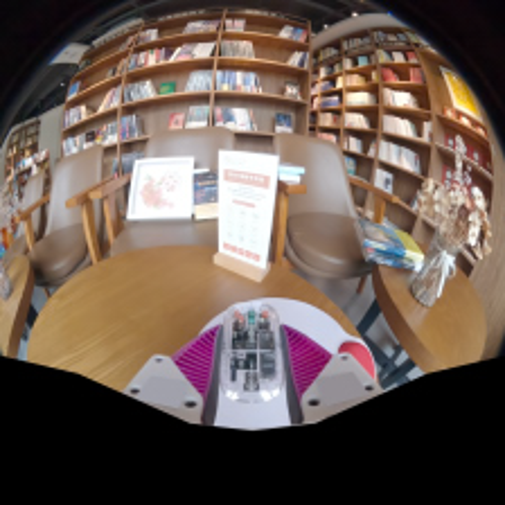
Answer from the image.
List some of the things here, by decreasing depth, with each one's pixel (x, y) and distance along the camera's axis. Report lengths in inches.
dark blue book: [282, 120], 63.0 in
brown leather chair: [204, 145], 32.3 in
dark blue book: [206, 185], 31.7 in
white picture frame: [161, 188], 30.3 in
brown leather chair: [323, 240], 29.1 in
white menu sign: [246, 181], 11.6 in

